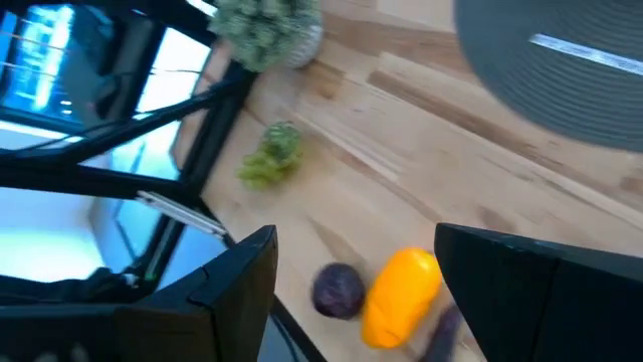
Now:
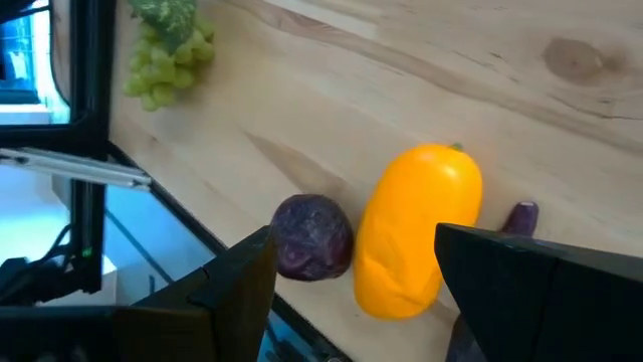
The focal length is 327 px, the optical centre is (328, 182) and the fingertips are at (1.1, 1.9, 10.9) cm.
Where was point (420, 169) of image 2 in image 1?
[410, 260]
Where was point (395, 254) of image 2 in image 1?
[388, 306]
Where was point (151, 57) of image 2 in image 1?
[266, 162]
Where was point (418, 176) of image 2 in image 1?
[408, 264]
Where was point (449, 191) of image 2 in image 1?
[423, 277]
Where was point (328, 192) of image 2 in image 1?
[354, 265]
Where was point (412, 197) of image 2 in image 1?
[403, 275]
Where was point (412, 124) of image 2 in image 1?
[410, 234]
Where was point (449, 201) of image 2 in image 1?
[423, 283]
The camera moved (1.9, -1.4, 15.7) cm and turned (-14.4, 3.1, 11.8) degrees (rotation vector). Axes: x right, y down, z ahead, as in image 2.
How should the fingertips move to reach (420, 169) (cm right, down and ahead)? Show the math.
Match in image 1: (410, 260)
Lens distortion: small, but there's too little parallax to triangulate reliably
Depth ≈ 16.5 cm
Right of the camera = (x - centre x) · depth / focal length = (420 - 328) · 16.5 / 327 = 4.6 cm
Down from the camera = (y - centre y) · depth / focal length = (169 - 182) · 16.5 / 327 = -0.7 cm
From the fingertips = (right, down, depth) - fingertips = (4.6, -0.7, 16.5) - (1.1, 1.9, 10.9) = (3.5, -2.6, 5.6) cm
Between the fingers? no
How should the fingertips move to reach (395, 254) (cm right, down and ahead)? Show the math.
Match in image 1: (388, 306)
Lens distortion: small
Corrected for the turn = (388, 306) rotated by (14.4, -3.1, -11.8) degrees = (381, 206)
Disparity in y = 206 - 254 = -48 px
Pixels from centre = 206 - 182 = 24 px
Depth = (focal length · move down - pixels from centre · move ahead) / disparity = (327 · (-1.4) - 24 · 15.7) / (-48) = (-457.8 - 376.8) / (-48) = -834.6 / (-48) = 17.4 cm
Right of the camera = (x - centre x) · depth / focal length = (395 - 328) · 17.4 / 327 = 3.6 cm
Down from the camera = (y - centre y) · depth / focal length = (254 - 182) · 17.4 / 327 = 3.8 cm
From the fingertips = (right, down, depth) - fingertips = (3.6, 3.8, 17.4) - (1.1, 1.9, 10.9) = (2.5, 1.9, 6.5) cm
Between the fingers? no
